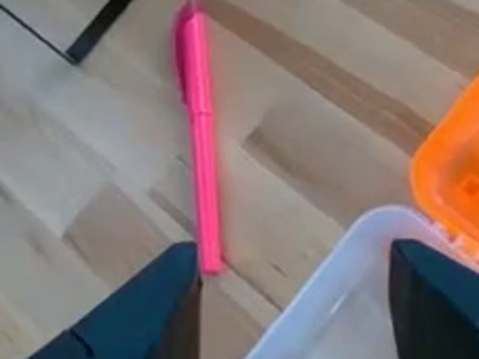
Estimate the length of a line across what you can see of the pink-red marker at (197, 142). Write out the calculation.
Real size ~ 13.7 cm
Edge pixels: (187, 3), (208, 272)
Size in pixels = sqrt((208 - 187)**2 + (272 - 3)**2) = 270 px
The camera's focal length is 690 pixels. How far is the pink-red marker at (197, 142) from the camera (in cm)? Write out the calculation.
Distance = focal length * real size / size in pixels = 690 * 13.7 / 270 = 35.0 cm
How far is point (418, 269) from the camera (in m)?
0.093
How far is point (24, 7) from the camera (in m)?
0.389
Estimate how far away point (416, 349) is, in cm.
9.3
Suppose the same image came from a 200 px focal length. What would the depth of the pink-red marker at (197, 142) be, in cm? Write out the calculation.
Distance = focal length * real size / size in pixels = 200 * 13.7 / 270 = 10.1 cm
